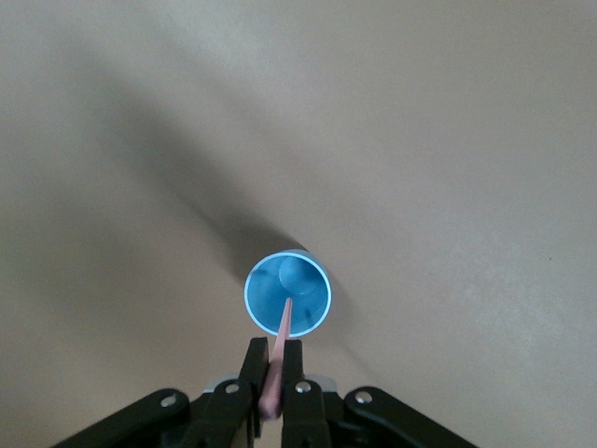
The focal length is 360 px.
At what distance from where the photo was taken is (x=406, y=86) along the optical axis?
388 mm

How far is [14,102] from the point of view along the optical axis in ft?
1.411

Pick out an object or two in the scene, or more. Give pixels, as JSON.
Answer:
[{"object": "chopstick", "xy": [276, 358]}]

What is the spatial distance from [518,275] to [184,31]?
1.516 feet

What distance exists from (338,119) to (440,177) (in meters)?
0.129

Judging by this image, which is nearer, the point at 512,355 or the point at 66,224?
the point at 512,355

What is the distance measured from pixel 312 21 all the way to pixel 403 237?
257 millimetres

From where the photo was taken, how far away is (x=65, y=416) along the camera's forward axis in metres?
0.452

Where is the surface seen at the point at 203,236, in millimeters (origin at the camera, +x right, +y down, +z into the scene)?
(-113, 13, 420)

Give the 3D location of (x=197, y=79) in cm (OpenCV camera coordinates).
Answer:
(-11.8, -16.6, 40.9)

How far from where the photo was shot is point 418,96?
388mm

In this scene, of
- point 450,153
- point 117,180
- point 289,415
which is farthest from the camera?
point 117,180

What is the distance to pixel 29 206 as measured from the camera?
437 mm

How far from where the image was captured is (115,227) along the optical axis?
0.429 metres

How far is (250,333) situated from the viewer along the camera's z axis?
0.423 m

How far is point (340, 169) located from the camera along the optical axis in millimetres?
401

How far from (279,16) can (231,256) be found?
0.897 feet

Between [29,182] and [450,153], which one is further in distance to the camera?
[29,182]
